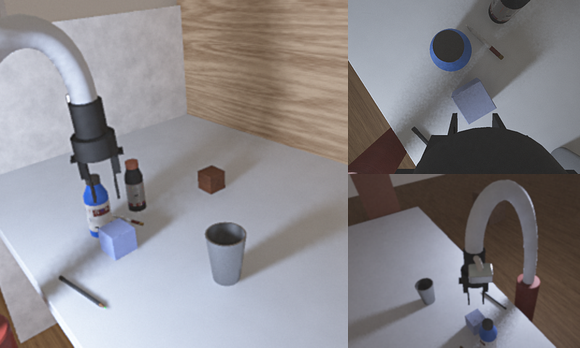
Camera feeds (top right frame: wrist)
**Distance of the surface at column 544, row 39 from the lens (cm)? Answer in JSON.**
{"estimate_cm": 27.5}

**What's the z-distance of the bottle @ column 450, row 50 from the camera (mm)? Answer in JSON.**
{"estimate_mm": 145}

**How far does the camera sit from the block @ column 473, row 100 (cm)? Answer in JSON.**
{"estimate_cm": 23.4}

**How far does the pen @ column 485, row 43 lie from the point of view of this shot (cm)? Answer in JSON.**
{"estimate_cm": 26.5}

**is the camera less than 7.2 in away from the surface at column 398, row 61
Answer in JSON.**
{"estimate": false}

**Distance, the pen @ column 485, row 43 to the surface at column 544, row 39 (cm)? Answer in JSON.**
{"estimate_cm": 10.8}

